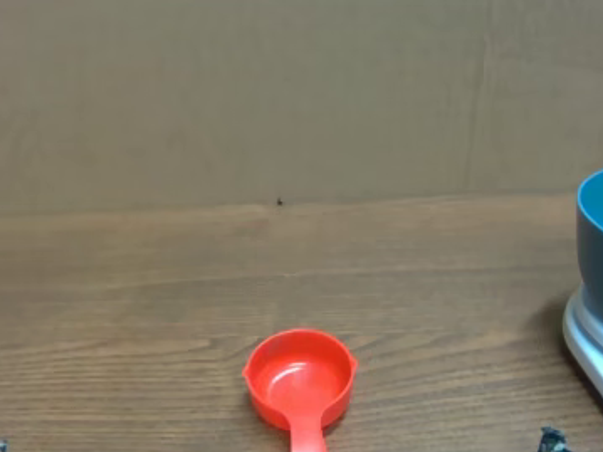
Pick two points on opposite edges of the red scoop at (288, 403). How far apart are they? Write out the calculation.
Actual size ≈ 5.3 cm
Edge pixels: (252, 395), (340, 415)
Size in pixels = √((340 - 252)² + (415 - 395)²) = 90 px
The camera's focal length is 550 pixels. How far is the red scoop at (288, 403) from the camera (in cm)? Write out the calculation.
Distance = focal length · actual size / size in pixels = 550 · 5.3 / 90 = 32.4 cm
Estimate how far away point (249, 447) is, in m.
0.313
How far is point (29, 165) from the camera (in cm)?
61.1
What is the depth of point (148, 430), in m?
0.330
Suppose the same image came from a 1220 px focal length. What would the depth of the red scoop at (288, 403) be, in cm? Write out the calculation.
Distance = focal length · actual size / size in pixels = 1220 · 5.3 / 90 = 71.8 cm
